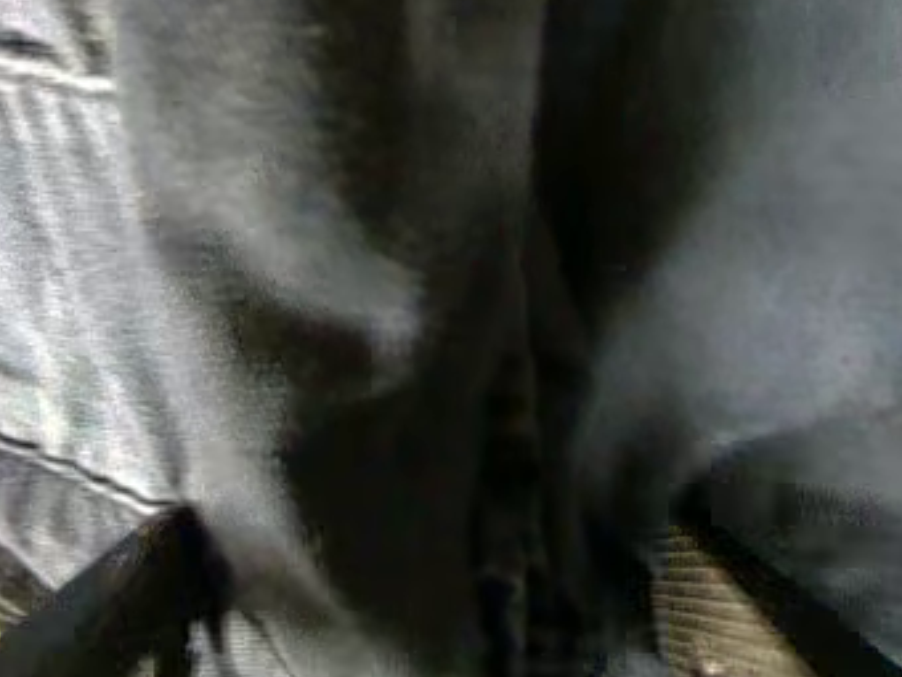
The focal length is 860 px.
How far sideways, vertically and forward or back is the fabric seen at (263, 131) from the tool tip?
Left by 0.015 m; up by 0.050 m; back by 0.005 m
